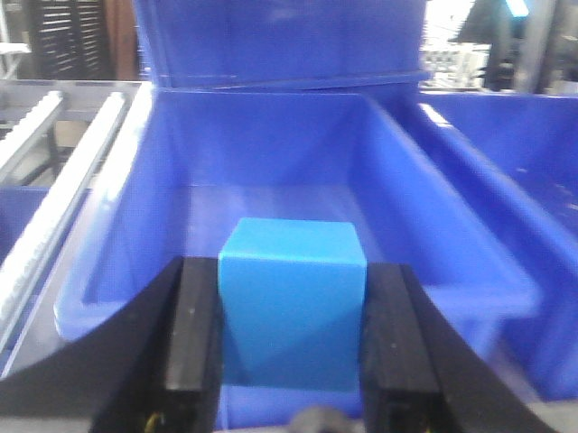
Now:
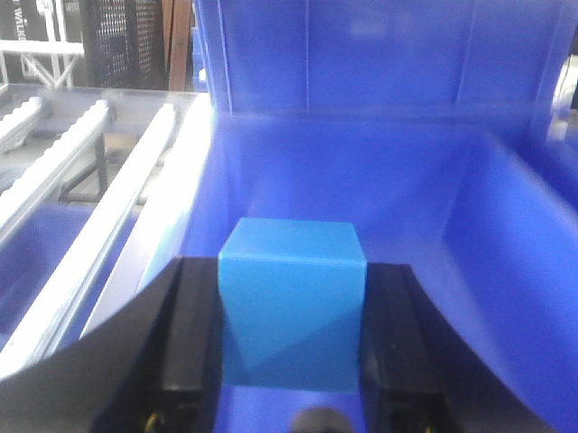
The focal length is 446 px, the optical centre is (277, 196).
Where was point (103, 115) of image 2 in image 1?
[56, 104]
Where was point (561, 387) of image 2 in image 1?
[408, 263]
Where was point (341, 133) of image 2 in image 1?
[259, 102]
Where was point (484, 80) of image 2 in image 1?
[366, 57]
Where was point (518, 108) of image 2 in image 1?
[394, 78]
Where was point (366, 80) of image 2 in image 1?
[276, 60]
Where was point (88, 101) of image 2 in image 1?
[41, 92]
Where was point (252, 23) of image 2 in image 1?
[181, 15]
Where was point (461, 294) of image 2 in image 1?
[356, 221]
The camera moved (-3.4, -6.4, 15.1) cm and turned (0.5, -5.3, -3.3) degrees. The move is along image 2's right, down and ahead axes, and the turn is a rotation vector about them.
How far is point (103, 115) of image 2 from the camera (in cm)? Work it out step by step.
Same point in image 1: (56, 104)
Lens distortion: small
Without the rotation = (56, 104) rotated by (-0.5, 5.3, 3.3) degrees = (111, 101)
Shift in y = 101 - 115 = -14 px
Pixels from centre = 101 - 196 = -95 px
Depth = (focal length * move down - pixels from centre * move ahead) / shift = (446 * (-6.4) - (-95) * 15.1) / (-14) = (-2854.4 - (-1434.5)) / (-14) = -1419.9 / (-14) = 101.4 cm
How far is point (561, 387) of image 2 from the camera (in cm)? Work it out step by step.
Same point in image 1: (408, 263)
Lens distortion: small
Without the rotation = (408, 263) rotated by (-0.5, 5.3, 3.3) degrees = (450, 278)
Shift in x = 450 - 561 = -111 px
Pixels from centre = 450 - 277 = 173 px
Depth = (focal length * move right - pixels from centre * move ahead) / shift = (446 * (-3.4) - 173 * 15.1) / (-111) = (-1516.4 - 2612.3) / (-111) = -4128.7 / (-111) = 37.2 cm
